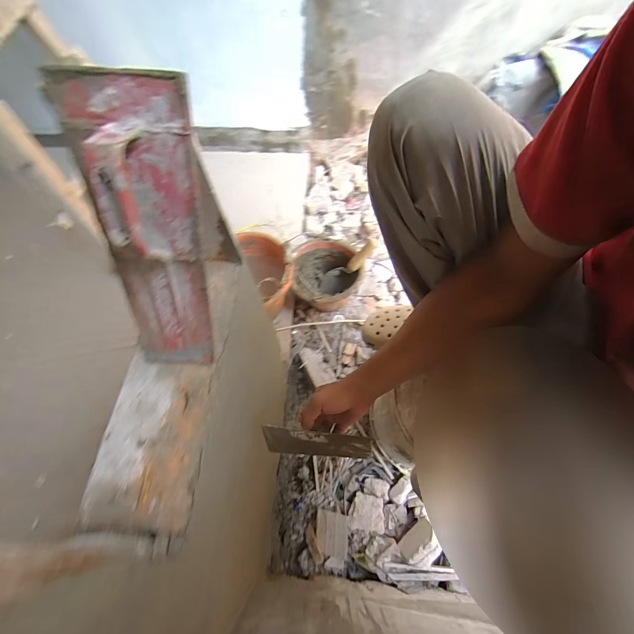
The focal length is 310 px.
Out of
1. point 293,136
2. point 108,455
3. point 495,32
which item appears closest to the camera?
point 108,455

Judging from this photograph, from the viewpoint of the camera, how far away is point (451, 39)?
39.52 inches

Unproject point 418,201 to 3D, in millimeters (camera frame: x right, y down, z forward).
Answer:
(105, -119, 315)

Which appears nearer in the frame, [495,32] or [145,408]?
[145,408]

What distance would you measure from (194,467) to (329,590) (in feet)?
1.845

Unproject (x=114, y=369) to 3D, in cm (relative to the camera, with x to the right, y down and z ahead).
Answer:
(-67.5, 17.5, 102.1)

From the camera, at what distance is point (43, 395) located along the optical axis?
965mm

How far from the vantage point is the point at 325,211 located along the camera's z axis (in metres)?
1.348

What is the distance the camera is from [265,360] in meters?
0.877

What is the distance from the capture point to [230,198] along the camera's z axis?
136.8cm

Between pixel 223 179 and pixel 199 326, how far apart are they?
120.7 centimetres

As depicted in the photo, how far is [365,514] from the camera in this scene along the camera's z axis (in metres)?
0.794

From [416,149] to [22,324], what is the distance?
141.0 centimetres

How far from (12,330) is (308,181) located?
4.268 ft

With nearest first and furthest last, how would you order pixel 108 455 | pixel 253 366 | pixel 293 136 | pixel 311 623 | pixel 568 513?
pixel 568 513, pixel 108 455, pixel 311 623, pixel 253 366, pixel 293 136

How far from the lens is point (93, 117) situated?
10.02 inches

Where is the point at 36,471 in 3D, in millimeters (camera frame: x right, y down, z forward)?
(-797, 439, 870)

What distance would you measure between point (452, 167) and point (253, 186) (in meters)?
1.291

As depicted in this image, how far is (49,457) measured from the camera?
2.937 feet

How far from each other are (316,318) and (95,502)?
826 mm

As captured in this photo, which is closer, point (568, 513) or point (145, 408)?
point (568, 513)

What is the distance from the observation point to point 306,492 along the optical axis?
87.9cm

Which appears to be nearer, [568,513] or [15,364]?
[568,513]
